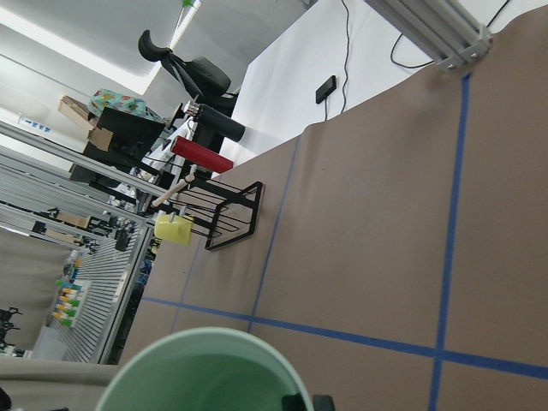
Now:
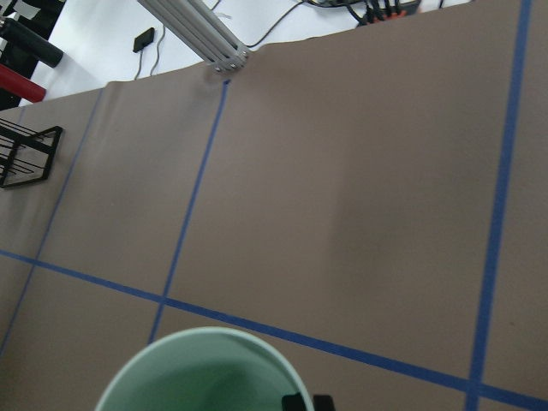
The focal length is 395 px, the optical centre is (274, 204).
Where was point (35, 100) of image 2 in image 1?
[225, 171]
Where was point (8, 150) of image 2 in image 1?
[212, 213]
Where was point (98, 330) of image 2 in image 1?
[344, 395]
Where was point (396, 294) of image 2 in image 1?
out of view
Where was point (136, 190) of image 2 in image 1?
[363, 224]
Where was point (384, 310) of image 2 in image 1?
out of view
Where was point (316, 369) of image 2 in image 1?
out of view
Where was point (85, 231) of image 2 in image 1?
[305, 279]
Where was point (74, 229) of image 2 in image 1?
[291, 278]
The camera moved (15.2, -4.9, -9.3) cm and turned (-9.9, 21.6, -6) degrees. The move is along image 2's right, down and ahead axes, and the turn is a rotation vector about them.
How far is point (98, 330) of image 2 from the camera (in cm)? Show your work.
Match in image 1: (344, 395)
Lens distortion: small
With the camera's turn undone = (344, 395) rotated by (9.9, -21.6, 6) degrees = (177, 316)
Disparity in x = 177 - 98 = 79 px
Pixels from centre = 177 - 274 = -97 px
Depth = (focal length * move right - pixels from centre * move ahead) / disparity = (395 * 15.2 - (-97) * (-9.3)) / 79 = (6004 - 902.1) / 79 = 5101.9 / 79 = 64.6 cm
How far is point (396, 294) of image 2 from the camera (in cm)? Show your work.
Match in image 1: out of view, so can't triangulate
Estimated depth: about 39.0 cm
